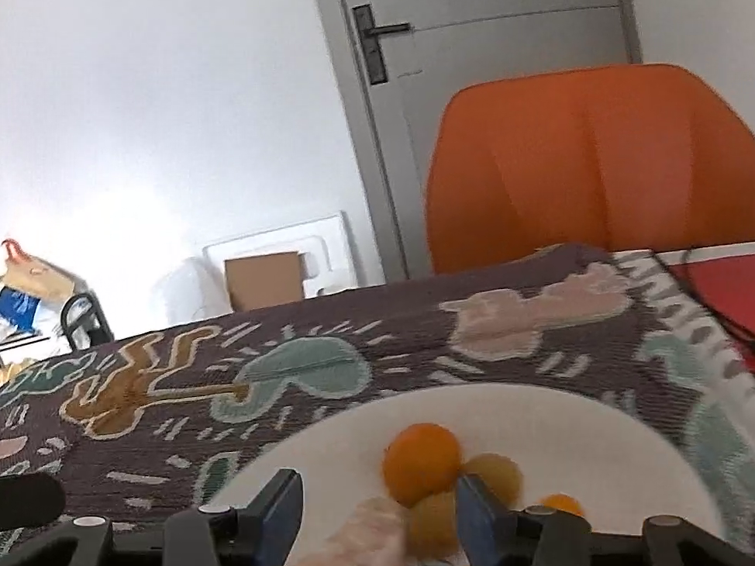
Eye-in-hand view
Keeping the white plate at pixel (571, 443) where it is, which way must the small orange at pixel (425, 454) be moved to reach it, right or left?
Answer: right
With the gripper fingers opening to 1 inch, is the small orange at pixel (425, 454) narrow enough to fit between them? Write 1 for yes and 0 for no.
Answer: 0
